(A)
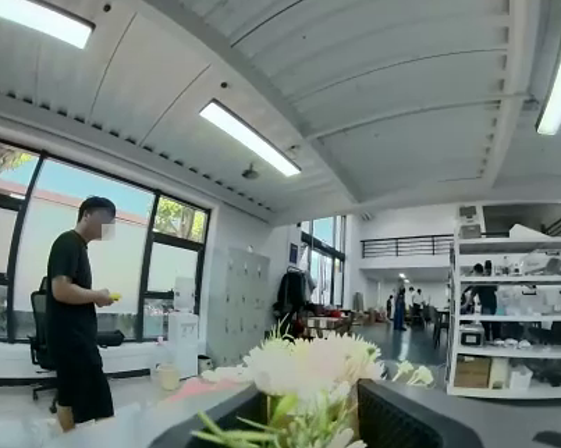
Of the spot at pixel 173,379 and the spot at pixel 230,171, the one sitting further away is the spot at pixel 230,171.
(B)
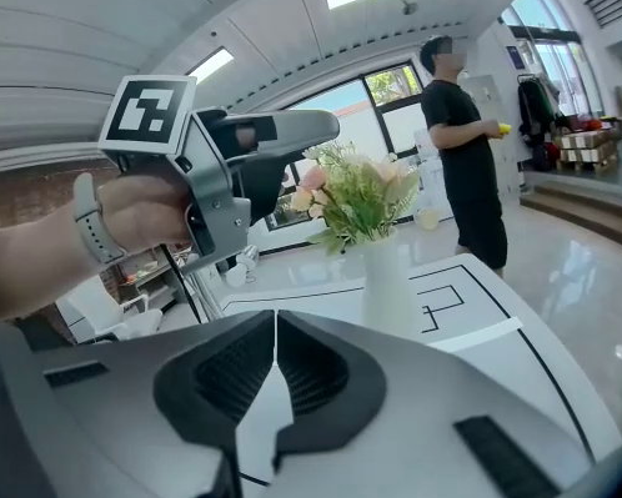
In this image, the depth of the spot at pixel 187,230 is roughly 0.4 feet.
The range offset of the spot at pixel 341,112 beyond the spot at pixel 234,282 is 7.6 feet.
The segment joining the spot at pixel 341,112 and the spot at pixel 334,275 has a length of 8.9 feet.
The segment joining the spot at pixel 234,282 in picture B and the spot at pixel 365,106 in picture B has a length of 11.6 feet.
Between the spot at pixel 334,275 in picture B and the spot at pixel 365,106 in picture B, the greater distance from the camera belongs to the spot at pixel 365,106 in picture B.
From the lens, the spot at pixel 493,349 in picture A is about 4.1 feet away.
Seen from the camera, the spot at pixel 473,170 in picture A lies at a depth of 7.0 feet.
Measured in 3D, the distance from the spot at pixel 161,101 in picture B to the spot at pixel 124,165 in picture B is 0.2 feet.
